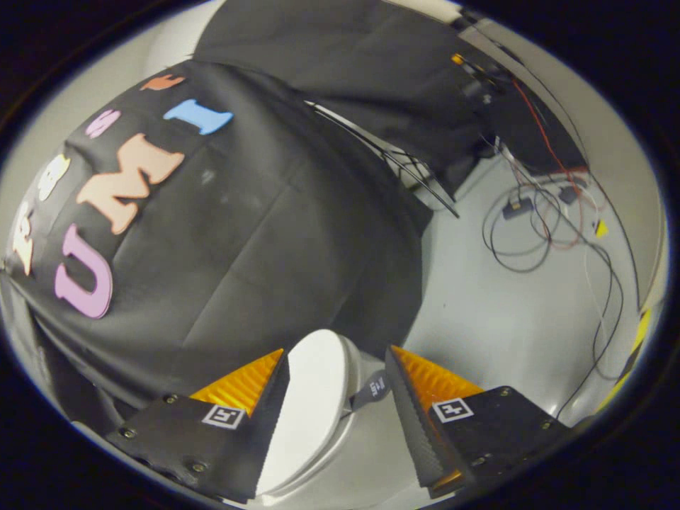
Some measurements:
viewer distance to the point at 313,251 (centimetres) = 71
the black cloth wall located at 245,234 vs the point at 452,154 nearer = black cloth wall located at 245,234
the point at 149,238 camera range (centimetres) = 54
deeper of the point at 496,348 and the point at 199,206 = point at 199,206
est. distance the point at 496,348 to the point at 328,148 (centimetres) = 89
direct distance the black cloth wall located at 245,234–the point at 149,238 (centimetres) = 32
